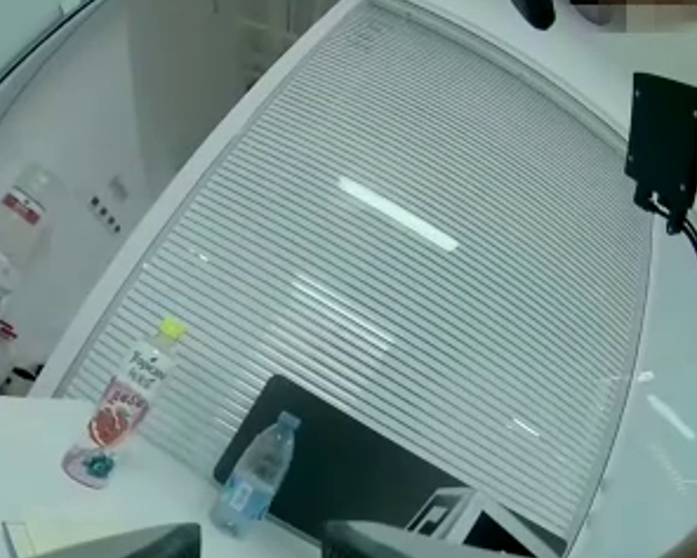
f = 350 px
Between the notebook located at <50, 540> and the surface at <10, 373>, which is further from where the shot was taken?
The surface at <10, 373>, it's more distant.
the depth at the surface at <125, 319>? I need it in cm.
Somewhere near 65.2 centimetres.
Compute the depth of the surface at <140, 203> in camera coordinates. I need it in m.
Maybe 2.360 metres.
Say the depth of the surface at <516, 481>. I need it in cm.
Roughly 72.4 centimetres.
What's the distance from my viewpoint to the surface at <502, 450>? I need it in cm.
Approximately 74.2 centimetres.
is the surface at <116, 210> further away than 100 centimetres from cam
yes
